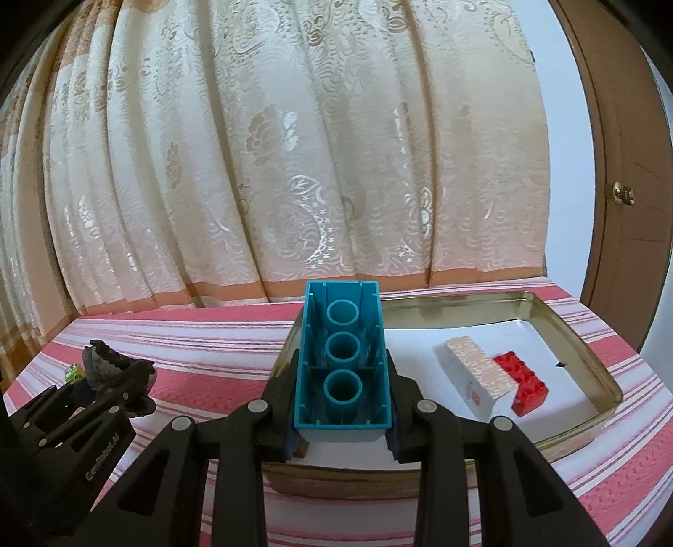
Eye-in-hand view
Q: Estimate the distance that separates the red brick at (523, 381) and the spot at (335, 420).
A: 0.186 metres.
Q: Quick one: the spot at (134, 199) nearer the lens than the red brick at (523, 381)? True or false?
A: False.
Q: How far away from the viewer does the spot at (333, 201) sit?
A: 0.352 metres.
